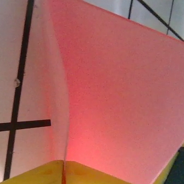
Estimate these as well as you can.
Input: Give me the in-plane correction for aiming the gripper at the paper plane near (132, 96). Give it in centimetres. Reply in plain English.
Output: That's 3.4 cm right and 2.3 cm up.
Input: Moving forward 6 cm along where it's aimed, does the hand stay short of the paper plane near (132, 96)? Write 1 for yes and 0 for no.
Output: 0
